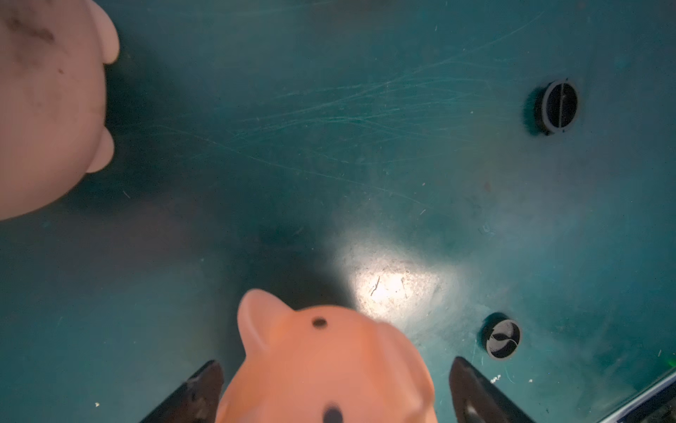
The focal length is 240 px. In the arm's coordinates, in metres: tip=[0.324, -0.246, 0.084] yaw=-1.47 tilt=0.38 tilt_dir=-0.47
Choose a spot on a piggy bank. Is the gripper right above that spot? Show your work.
Piggy bank: at (60, 41)
Where the gripper would land: (313, 282)
Offset right in the image ≈ -0.087 m
Offset up in the image ≈ 0.106 m
Image right, in the arm's axes = (cos(yaw), sin(yaw)) = (cos(-1.47), sin(-1.47)) = (0.101, -0.995)
Image up, in the arm's axes = (-sin(yaw), cos(yaw)) = (0.995, 0.101)
Move = offset right * image right + offset up * image up = -0.087 * (0.101, -0.995) + 0.106 * (0.995, 0.101) = (0.097, 0.097) m
Target = tip + move = (0.324, -0.246) + (0.097, 0.097) = (0.421, -0.149) m
Length of the move = sqrt(0.097^2 + 0.097^2) = 0.137 m
Lined up (within 0.02 m)? 0.137 >= 0.02, so no
